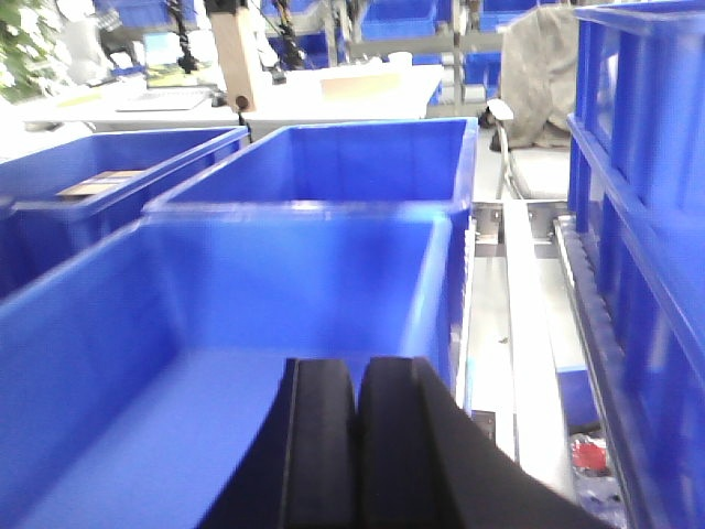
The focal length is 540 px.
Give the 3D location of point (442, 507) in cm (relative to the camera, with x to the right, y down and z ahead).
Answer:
(1.2, 3.5, 7.4)

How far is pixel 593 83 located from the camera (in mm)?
729

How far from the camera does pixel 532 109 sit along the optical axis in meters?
2.069

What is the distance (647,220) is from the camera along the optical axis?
1.557ft

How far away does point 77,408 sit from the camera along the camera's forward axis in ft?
1.494

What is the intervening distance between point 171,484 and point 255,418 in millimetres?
87

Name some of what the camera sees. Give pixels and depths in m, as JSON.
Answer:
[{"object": "roller conveyor track", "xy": [529, 320], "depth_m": 0.599}, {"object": "ribbed blue crate wall", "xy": [638, 131], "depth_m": 0.499}]

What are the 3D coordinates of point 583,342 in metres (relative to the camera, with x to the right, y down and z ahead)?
(0.257, 0.104, 0.606)

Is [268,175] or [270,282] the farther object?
[268,175]

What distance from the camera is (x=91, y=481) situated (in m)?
0.438

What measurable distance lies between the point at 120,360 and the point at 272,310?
0.489 feet

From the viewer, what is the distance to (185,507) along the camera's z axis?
40.9cm

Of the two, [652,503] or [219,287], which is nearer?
[652,503]

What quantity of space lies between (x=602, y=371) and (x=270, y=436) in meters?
0.537

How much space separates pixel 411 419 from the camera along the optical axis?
94mm

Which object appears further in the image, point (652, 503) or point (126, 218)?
point (126, 218)

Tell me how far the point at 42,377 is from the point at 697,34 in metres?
0.563

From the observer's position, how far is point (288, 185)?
94.2 centimetres
